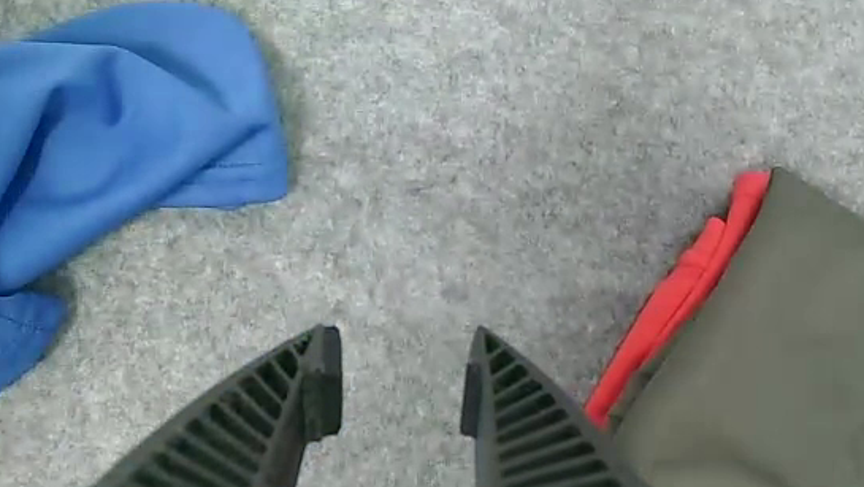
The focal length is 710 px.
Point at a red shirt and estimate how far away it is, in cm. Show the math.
Pixel: (669, 311)
Endpoints: (661, 282), (697, 308)
Apparent size = √((697 - 661)² + (308 - 282)²) = 44 px
Real size ≈ 2.0 cm
Depth = focal length × real size / apparent size = 710 × 2.0 / 44 = 32.3 cm
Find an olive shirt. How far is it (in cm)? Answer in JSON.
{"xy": [787, 389], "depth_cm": 29.8}
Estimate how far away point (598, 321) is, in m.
0.329
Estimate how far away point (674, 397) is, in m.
0.286
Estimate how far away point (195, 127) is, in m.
0.277
